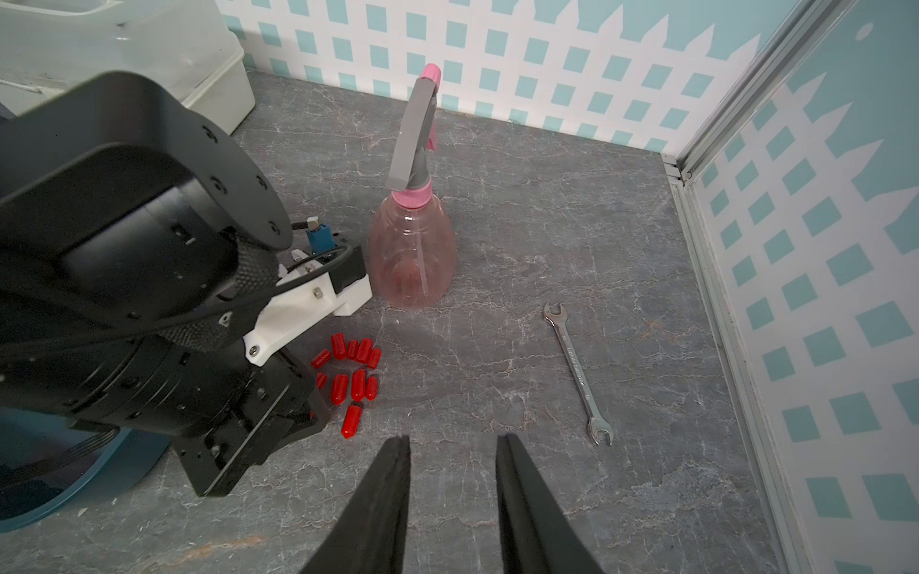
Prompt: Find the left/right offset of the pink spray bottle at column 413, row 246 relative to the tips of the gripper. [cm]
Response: Left: 3.6 cm

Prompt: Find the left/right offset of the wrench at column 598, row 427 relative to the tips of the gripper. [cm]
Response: Right: 13.3 cm

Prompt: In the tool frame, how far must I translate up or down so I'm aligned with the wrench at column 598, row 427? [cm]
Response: Down: 15.9 cm

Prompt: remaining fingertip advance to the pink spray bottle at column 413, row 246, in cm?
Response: 19.4 cm

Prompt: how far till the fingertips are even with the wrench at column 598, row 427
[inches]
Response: 5.8 in

